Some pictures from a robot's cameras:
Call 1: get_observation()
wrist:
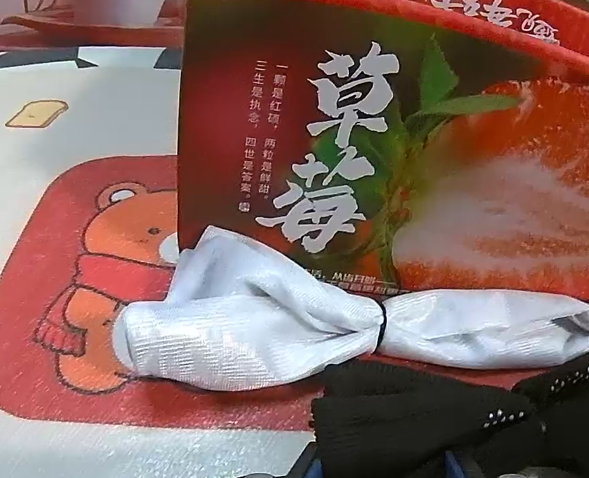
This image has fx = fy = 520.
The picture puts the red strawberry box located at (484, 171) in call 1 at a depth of 182 millimeters.
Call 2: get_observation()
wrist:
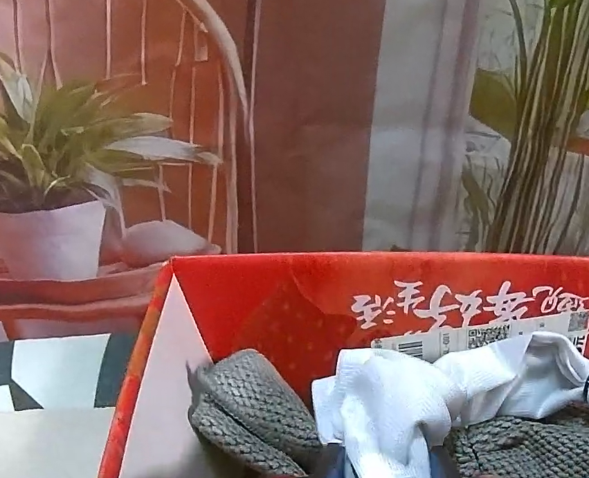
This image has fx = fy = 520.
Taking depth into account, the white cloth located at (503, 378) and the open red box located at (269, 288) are 121 millimeters apart.
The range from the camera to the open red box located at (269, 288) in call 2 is 256 millimeters.
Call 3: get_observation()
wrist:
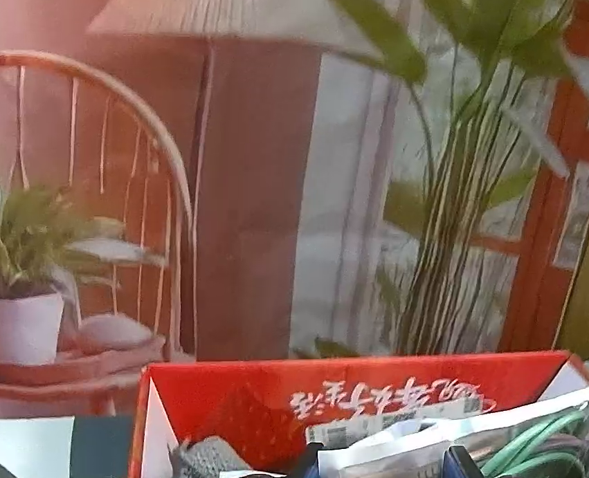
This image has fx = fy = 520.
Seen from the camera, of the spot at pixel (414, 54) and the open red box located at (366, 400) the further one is the spot at pixel (414, 54).
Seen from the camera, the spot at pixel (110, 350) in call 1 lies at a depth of 188 millimeters.
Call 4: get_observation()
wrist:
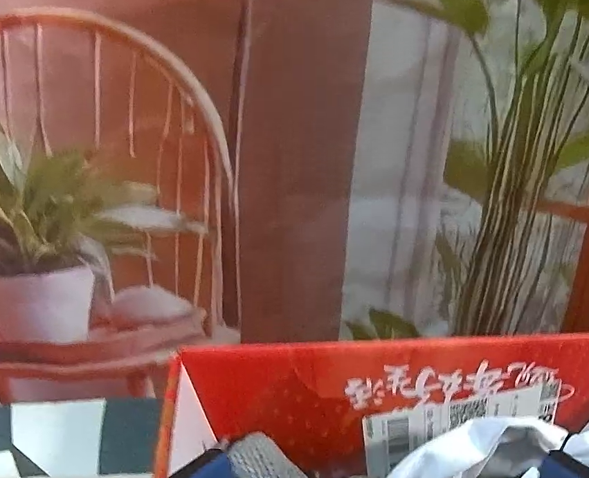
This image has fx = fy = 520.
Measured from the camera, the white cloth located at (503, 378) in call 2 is 214 millimeters away.
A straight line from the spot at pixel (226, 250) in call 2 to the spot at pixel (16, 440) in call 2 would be 298 millimeters long.
